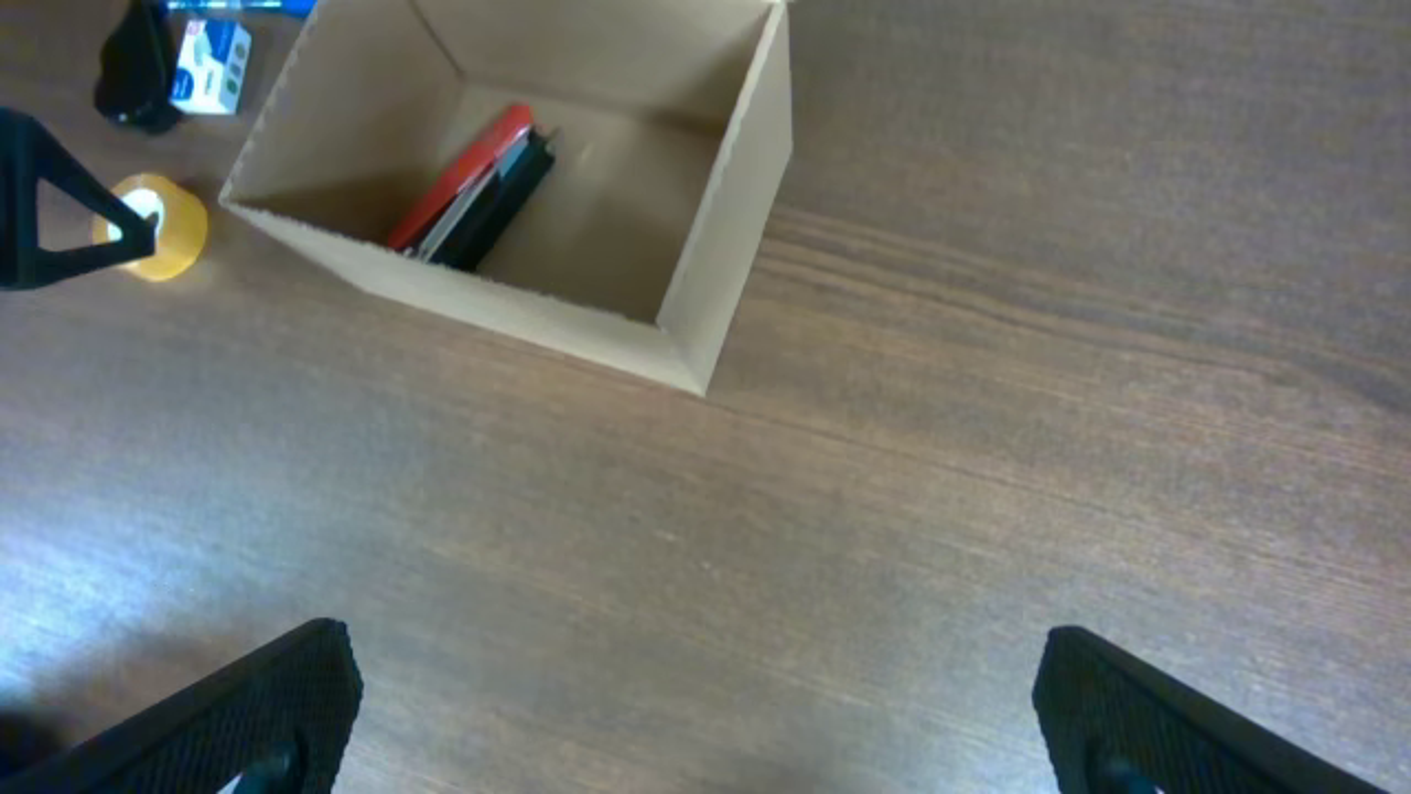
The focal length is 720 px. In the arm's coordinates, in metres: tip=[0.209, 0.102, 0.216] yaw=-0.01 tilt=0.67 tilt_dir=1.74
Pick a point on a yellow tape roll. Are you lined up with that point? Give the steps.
Yellow tape roll: at (148, 190)
Going straight down, the gripper lands at: (772, 590)
Offset right in the picture ~ -0.338 m
Offset up in the picture ~ 0.207 m
Picture right, in the arm's axes = (cos(yaw), sin(yaw)) = (cos(-0.01), sin(-0.01)) = (1.000, -0.010)
Picture up, in the arm's axes = (-sin(yaw), cos(yaw)) = (0.010, 1.000)
Move = offset right * picture right + offset up * picture up = -0.338 * (1.000, -0.010) + 0.207 * (0.010, 1.000) = (-0.336, 0.210) m
Goal = tip + move = (0.209, 0.102) + (-0.336, 0.210) = (-0.127, 0.312) m
Distance to move = sqrt((-0.336)**2 + 0.210**2) = 0.396 m
Lined up (within 0.02 m)? 0.396 >= 0.02, so no
